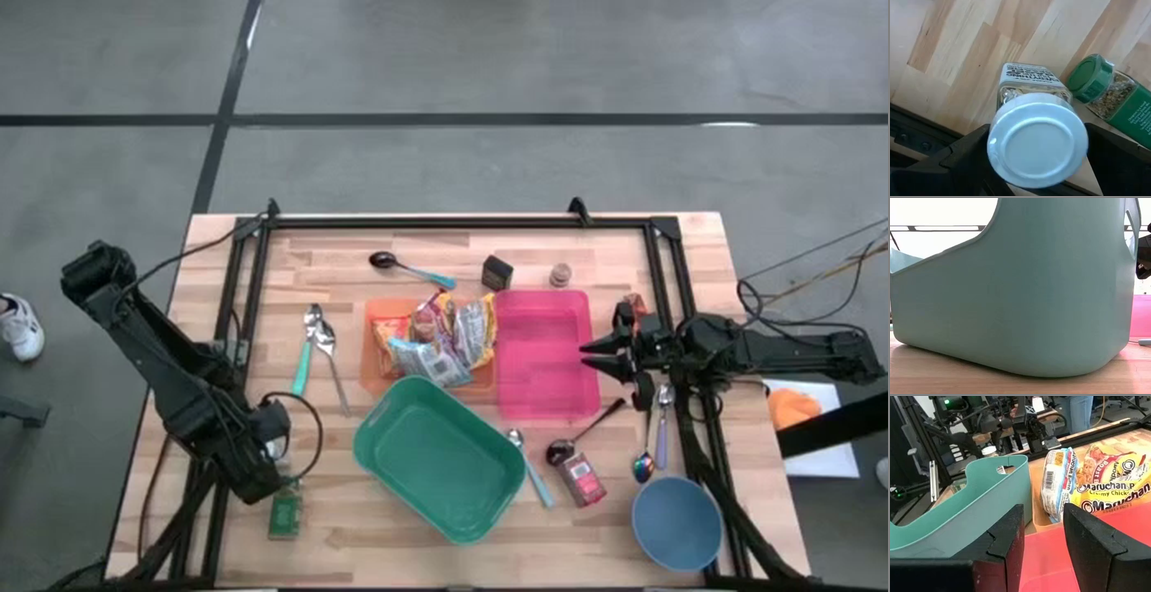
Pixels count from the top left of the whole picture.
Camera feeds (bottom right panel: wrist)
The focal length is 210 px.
<question>how far in front of the tool tip is the noodle packets @ (x=1106, y=487), along the approach
Answer in mm.</question>
<answer>159</answer>
<question>Left or right of the claw is the noodle packets @ (x=1106, y=487)?</question>
<answer>right</answer>
